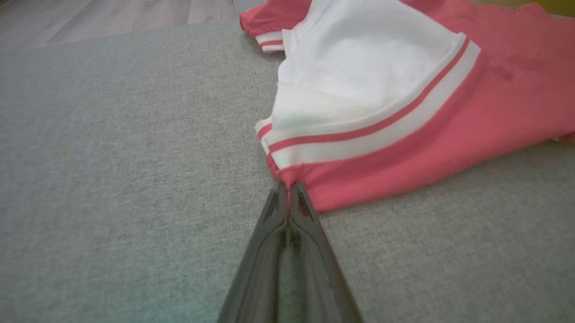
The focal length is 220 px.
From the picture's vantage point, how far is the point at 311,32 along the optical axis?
0.448 feet

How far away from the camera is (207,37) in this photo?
0.199 meters

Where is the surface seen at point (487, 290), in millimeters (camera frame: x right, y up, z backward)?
(75, -45, -78)

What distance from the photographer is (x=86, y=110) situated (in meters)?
0.133

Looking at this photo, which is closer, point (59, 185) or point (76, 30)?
point (59, 185)

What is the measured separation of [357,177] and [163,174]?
0.091 m

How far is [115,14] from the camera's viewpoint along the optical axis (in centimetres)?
125.1

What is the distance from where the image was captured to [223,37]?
0.643ft

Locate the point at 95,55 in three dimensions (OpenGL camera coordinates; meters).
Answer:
(-0.166, 0.101, -0.183)

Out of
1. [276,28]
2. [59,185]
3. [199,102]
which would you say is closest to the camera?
[59,185]

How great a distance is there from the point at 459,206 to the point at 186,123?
14.3cm

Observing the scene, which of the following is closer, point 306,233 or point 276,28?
point 306,233

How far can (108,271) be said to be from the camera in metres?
0.079

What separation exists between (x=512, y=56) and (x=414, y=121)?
0.124 meters

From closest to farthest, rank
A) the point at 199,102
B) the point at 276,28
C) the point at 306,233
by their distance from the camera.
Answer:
the point at 306,233, the point at 199,102, the point at 276,28

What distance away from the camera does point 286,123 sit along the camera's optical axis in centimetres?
10.2

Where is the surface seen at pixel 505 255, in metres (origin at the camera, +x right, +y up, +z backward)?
(0.089, -0.035, -0.085)

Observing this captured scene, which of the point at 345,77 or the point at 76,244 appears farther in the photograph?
the point at 345,77

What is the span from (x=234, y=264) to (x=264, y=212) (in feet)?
0.073

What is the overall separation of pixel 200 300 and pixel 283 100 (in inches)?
3.62

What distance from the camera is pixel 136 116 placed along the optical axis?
127mm

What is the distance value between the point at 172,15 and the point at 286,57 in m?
1.518

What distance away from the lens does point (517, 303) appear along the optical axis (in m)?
0.076
